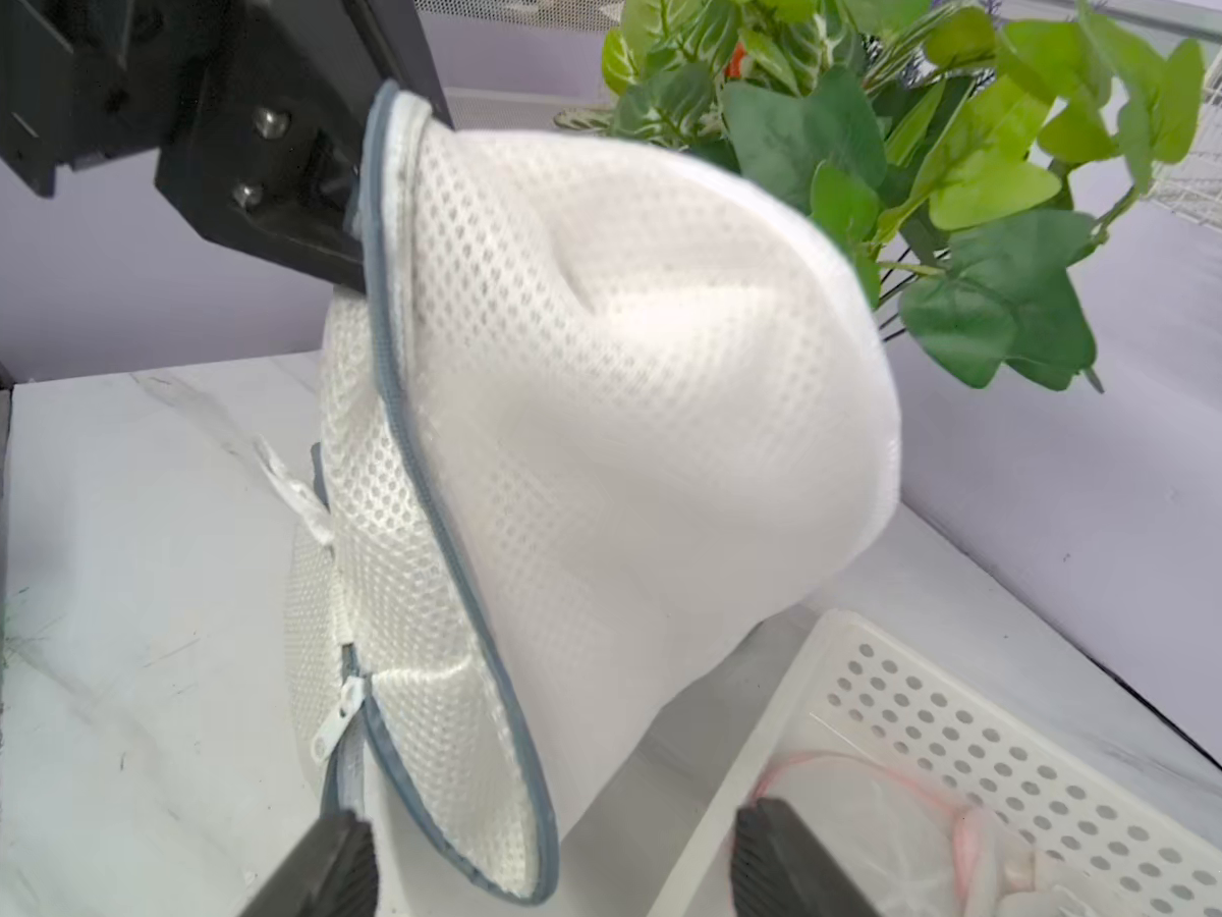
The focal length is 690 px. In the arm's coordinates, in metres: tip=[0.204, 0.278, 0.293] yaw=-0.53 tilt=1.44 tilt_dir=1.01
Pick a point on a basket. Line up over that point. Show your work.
Basket: pixel (852, 687)
Where the gripper would land: below the image
Gap right in the image: about 0.235 m
Gap up in the image: about 0.232 m
Image right, in the arm's axes = (cos(yaw), sin(yaw)) = (cos(-0.53), sin(-0.53)) = (0.863, -0.506)
Image up, in the arm's axes = (-sin(yaw), cos(yaw)) = (0.506, 0.863)
Move = gap right * image right + gap up * image up = 0.235 * (0.863, -0.506) + 0.232 * (0.506, 0.863) = (0.320, 0.081) m
New position = tip + move = (0.204, 0.278) + (0.320, 0.081) = (0.524, 0.359) m
Distance to move = sqrt(0.320^2 + 0.081^2) = 0.330 m
Lined up already (within 0.02 m)? 0.330 >= 0.02, so no
